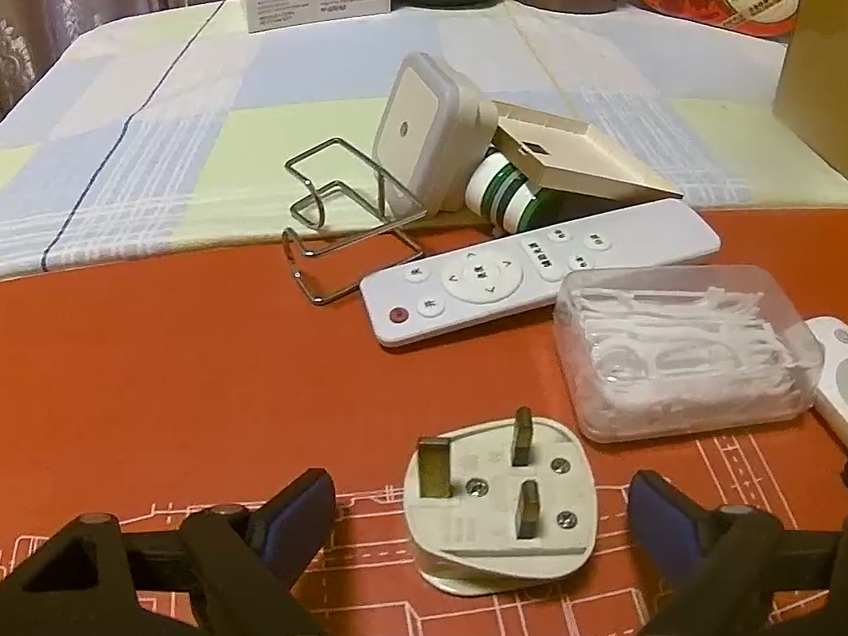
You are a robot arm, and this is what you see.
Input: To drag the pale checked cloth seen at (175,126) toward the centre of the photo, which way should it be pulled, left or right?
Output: Right
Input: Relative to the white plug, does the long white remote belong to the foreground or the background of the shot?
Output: The background
